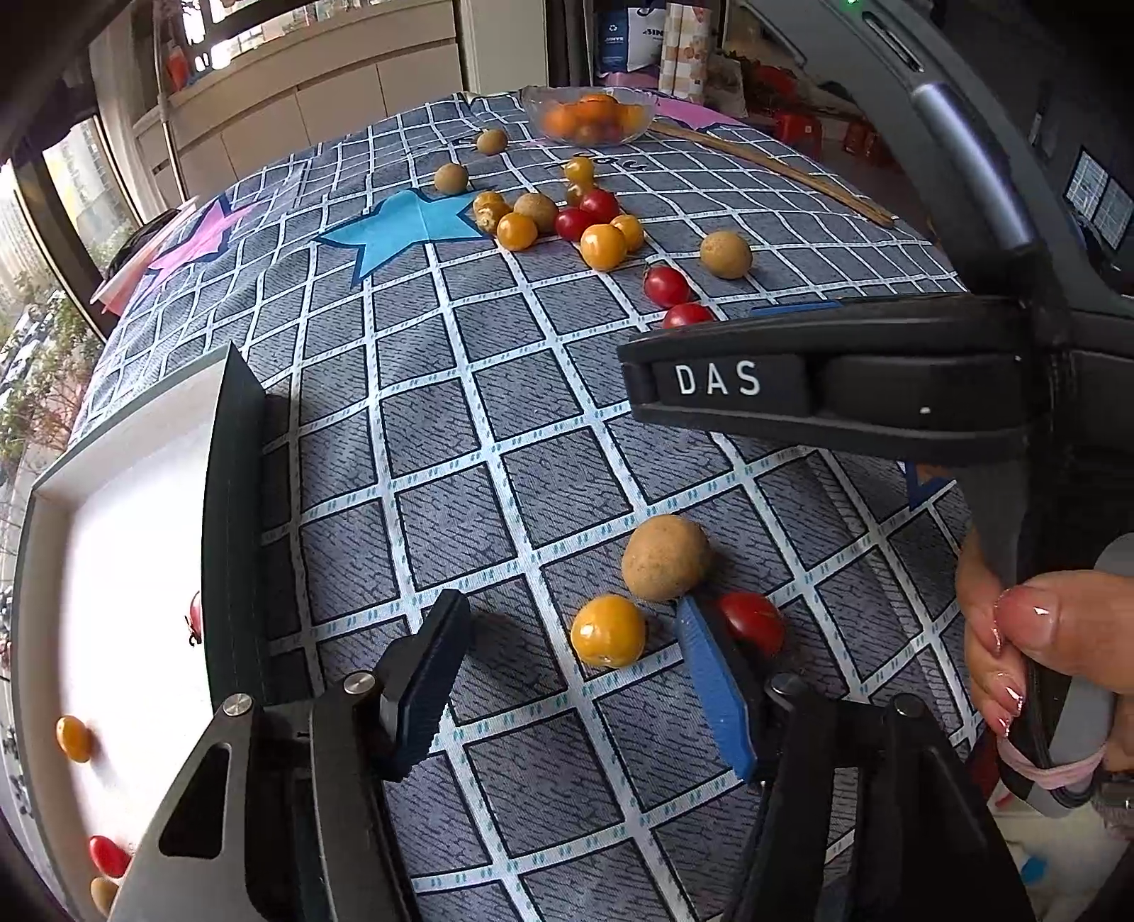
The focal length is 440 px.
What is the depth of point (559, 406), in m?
0.161
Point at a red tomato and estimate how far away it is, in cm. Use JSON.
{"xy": [753, 621], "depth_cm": 9.5}
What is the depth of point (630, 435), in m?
0.154
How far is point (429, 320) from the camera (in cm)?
18.5
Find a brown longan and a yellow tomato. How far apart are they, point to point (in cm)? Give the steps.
Brown longan: at (665, 557), depth ≈ 11.3 cm
Yellow tomato: at (608, 630), depth ≈ 10.7 cm
Gap in the image plane ≈ 2.4 cm
Depth gap = 11.3 − 10.7 = 0.6 cm
Distance = √(gap in the image plane² + depth gap²) = √(2.4² + 0.6²) = 2.5 cm
